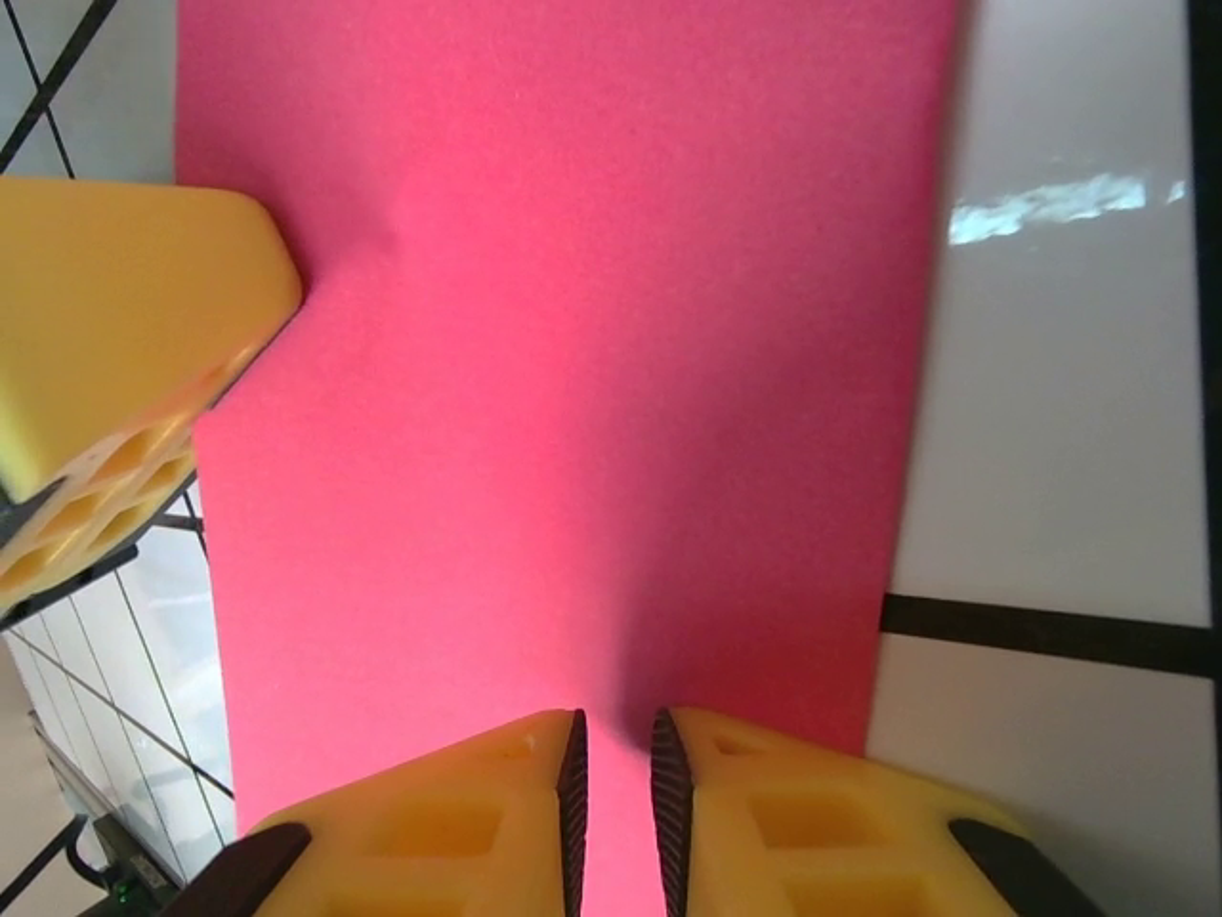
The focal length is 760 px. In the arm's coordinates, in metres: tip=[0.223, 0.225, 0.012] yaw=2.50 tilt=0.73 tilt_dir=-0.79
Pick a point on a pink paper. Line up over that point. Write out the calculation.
Pink paper: pixel (566, 447)
Where the gripper would land: (644, 731)
Gap right in the picture ≈ -0.009 m
Gap up in the picture ≈ 0.037 m
Picture right, in the arm's axes = (cos(yaw), sin(yaw)) = (cos(2.50), sin(2.50)) = (-0.801, 0.598)
Picture up, in the arm's axes = (-sin(yaw), cos(yaw)) = (-0.598, -0.801)
Move = gap right × picture right + gap up × picture up = -0.009 × (-0.801, 0.598) + 0.037 × (-0.598, -0.801) = (-0.015, -0.035) m
Target = tip + move = (0.223, 0.225) + (-0.015, -0.035) = (0.208, 0.190) m
Distance to move = √((-0.015)² + (-0.035)²) = 0.038 m
Lined up before moving (within 0.02 m)? 0.038 ≥ 0.02, so no
